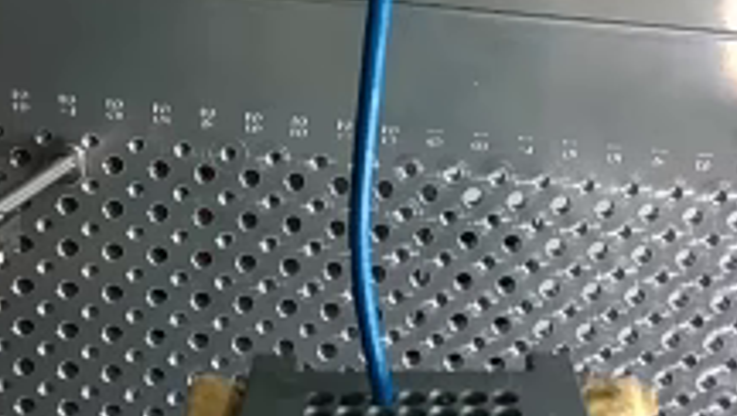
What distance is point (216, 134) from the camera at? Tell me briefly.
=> Roughly 17.9 inches.
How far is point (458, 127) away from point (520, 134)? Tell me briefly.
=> About 1.1 inches.
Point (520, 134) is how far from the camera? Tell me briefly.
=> It's 17.8 inches away.
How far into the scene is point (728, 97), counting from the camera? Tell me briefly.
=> 17.5 inches from the camera.
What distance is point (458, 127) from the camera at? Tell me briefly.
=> Roughly 17.8 inches.
